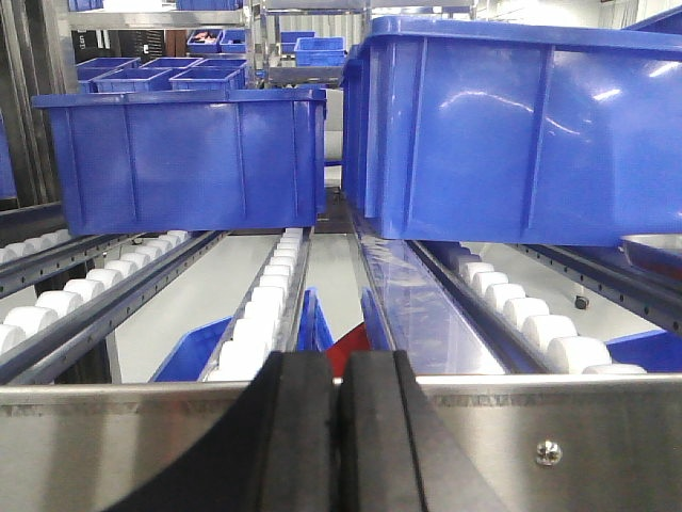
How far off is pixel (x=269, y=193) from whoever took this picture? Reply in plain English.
Its depth is about 65.8 cm.

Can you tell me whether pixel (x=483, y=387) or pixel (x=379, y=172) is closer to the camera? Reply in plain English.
That would be pixel (x=483, y=387).

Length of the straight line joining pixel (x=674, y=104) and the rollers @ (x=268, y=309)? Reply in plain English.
About 37.6 cm apart.

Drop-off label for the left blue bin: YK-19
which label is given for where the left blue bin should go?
YK-19

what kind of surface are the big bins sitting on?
Metal rack with roller tracks

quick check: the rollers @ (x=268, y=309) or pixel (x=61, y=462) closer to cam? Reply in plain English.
Should be pixel (x=61, y=462).

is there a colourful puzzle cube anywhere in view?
No, there's no puzzle cube in view.

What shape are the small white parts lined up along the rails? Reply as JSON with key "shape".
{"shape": "cylindrical"}

